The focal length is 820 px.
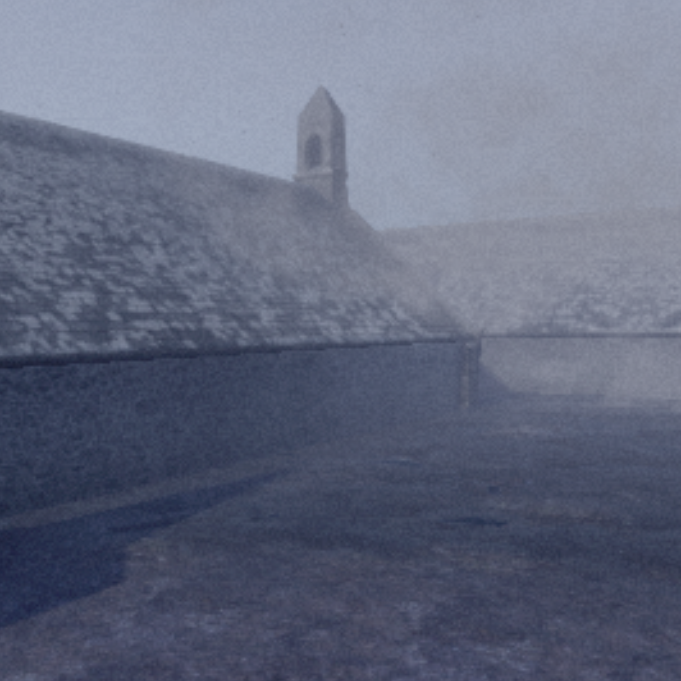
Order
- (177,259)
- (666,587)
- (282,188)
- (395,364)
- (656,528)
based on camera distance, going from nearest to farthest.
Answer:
1. (666,587)
2. (656,528)
3. (177,259)
4. (395,364)
5. (282,188)

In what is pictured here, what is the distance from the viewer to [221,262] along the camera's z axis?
76.7ft

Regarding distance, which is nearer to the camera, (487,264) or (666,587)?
(666,587)

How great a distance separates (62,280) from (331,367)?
369 inches

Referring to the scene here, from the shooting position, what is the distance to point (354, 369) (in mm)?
25652

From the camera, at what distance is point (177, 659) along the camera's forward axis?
799 cm

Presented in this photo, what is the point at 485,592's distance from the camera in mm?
10530

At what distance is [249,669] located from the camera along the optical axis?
7827mm

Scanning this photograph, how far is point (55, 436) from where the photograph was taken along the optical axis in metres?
15.0

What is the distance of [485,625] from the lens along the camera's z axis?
30.6 feet

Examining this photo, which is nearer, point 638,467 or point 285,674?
point 285,674

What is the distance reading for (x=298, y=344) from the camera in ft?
73.5

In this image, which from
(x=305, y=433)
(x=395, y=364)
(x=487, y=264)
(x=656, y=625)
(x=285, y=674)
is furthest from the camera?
(x=487, y=264)

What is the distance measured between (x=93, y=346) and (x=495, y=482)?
9021mm

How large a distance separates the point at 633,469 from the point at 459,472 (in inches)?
161

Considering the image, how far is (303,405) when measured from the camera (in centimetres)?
2303

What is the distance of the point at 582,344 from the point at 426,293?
406 inches

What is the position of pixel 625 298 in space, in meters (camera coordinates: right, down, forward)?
(13.17, -1.66, 41.52)

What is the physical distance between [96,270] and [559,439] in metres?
14.5

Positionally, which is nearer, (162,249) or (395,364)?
(162,249)

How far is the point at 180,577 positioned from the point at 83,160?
15.8 meters

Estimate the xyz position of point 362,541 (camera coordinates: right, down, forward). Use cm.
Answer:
(32, 324, 1291)

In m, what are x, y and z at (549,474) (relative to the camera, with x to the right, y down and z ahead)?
(4.64, 3.16, 19.15)
